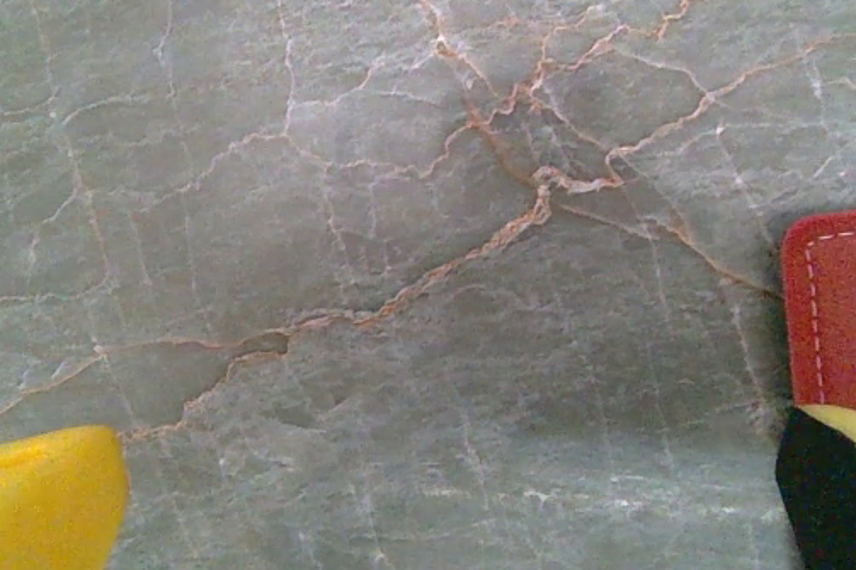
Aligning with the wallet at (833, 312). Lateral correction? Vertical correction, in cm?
right 6.2 cm; up 0.8 cm

